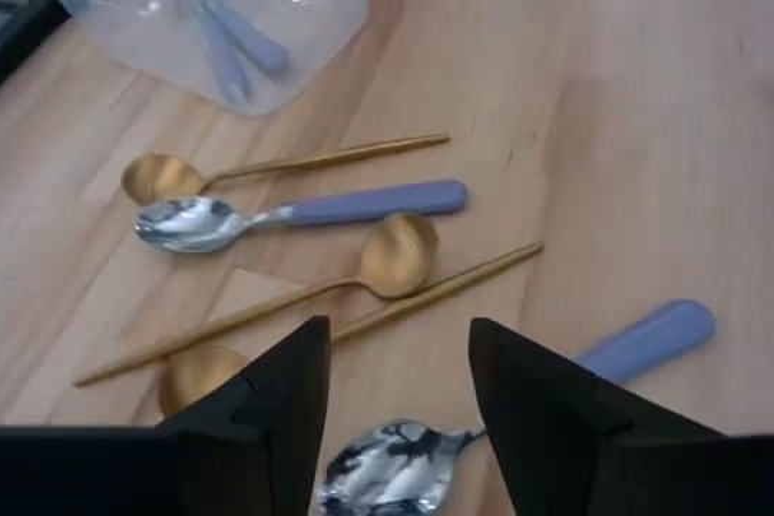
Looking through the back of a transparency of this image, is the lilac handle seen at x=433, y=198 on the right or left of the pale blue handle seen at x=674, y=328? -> right
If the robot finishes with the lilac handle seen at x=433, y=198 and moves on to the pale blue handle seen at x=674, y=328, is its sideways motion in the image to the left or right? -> right
